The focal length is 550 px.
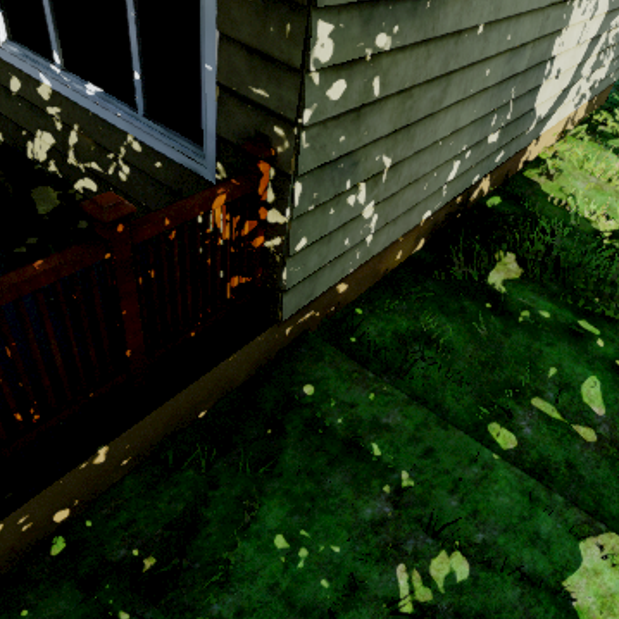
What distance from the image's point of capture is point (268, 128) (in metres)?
2.72

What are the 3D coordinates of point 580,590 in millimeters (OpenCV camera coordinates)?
(1427, 1482, 2692)

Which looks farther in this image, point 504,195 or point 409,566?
point 504,195

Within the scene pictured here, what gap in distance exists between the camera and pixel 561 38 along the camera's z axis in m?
5.00

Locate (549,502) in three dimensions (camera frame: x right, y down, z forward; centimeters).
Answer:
(142, 114, 305)

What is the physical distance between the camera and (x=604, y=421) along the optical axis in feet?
11.8

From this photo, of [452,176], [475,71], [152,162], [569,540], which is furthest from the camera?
[452,176]

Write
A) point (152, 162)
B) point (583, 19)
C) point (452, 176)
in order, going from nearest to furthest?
1. point (152, 162)
2. point (452, 176)
3. point (583, 19)

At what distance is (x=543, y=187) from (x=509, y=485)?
4144 millimetres

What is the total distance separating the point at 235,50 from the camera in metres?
2.63

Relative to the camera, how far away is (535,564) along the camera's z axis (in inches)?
109

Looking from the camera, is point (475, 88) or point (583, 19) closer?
point (475, 88)

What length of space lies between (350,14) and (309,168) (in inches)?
27.8

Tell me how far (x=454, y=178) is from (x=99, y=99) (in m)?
2.72

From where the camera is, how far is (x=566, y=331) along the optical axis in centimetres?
426

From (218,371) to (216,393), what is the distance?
19cm

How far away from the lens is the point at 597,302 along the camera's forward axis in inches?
172

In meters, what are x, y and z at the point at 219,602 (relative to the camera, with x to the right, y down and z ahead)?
(-0.40, 1.35, 2.57)

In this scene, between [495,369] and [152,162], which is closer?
[152,162]

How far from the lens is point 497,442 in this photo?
339 centimetres

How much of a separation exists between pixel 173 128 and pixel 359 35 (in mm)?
1230

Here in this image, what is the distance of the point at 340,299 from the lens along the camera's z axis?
13.3 feet

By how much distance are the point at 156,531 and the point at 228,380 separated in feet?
2.98
